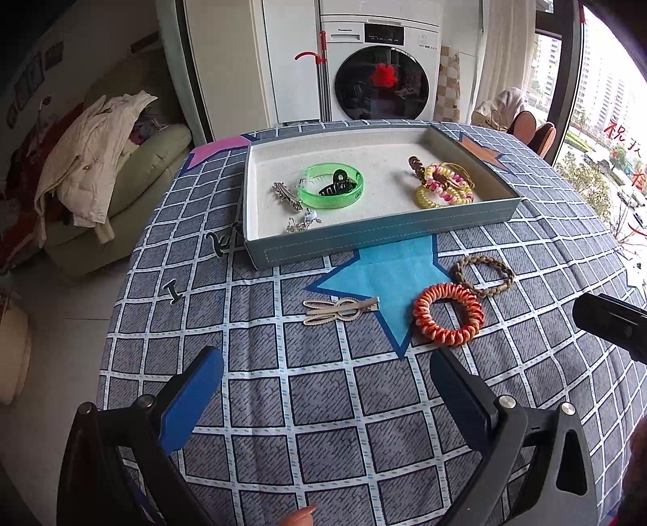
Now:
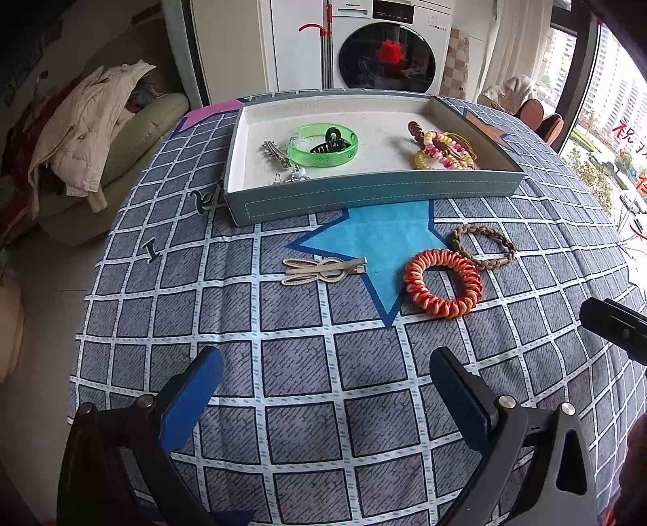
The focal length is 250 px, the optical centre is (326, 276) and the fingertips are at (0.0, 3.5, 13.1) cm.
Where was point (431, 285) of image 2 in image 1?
[438, 317]
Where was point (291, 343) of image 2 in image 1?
[316, 377]
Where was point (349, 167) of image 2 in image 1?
[357, 208]
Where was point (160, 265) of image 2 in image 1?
[184, 306]
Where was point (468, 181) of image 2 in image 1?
[467, 214]
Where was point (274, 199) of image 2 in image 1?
[292, 245]
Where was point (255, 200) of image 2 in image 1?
[274, 247]
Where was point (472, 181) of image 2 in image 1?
[471, 213]
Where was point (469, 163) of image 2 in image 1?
[468, 193]
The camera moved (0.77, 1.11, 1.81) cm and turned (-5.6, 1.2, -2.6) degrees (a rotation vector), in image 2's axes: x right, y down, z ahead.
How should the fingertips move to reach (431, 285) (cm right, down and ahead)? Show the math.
Match in image 1: (438, 317)
Lens distortion: too large to triangulate
Depth: about 15.9 cm
Right of the camera: about 7.2 cm
Down from the camera: about 0.6 cm
Offset = (right, down, depth) - fingertips = (7.2, 0.6, 15.9) - (0.0, 3.5, 13.1) = (7.2, -2.9, 2.8) cm
Would closing now pinch that exact spot? no
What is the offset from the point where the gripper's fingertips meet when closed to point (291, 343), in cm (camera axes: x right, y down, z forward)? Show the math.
Match in image 1: (316, 377)
Lens distortion: small
Without the rotation = (316, 377) rotated by (5.6, -1.2, 2.6) degrees = (307, 349)
Disparity in x = 307 - 291 = 16 px
Pixels from centre = 307 - 326 = -19 px
Depth = (focal length * move right - pixels from centre * move ahead) / disparity = (250 * 0.77 - (-19) * 1.81) / 16 = (192.5 - (-34.39)) / 16 = 226.89 / 16 = 14.2 cm
Right of the camera = (x - centre x) * depth / focal length = (291 - 326) * 14.2 / 250 = -2.0 cm
Down from the camera = (y - centre y) * depth / focal length = (343 - 276) * 14.2 / 250 = 3.8 cm
Offset = (right, down, depth) - fingertips = (-2.0, 3.8, 14.2) - (0.0, 3.5, 13.1) = (-2.0, 0.3, 1.1) cm
Would closing now pinch that exact spot? maybe
